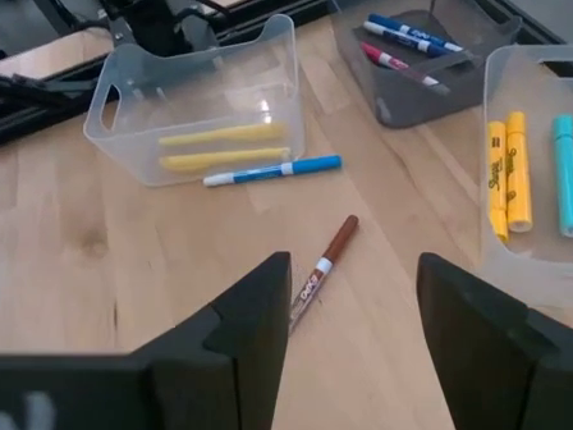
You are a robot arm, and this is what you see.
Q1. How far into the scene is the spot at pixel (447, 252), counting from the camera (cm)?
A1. It's 32.9 cm away.

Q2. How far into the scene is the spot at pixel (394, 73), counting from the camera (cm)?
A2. It's 35.5 cm away.

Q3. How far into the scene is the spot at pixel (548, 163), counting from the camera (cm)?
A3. It's 34.7 cm away.

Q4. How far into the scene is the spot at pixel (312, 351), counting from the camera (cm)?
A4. It's 31.3 cm away.

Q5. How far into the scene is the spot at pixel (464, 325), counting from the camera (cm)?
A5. It's 7.9 cm away.

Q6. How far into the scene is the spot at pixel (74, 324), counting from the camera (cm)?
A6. It's 37.2 cm away.

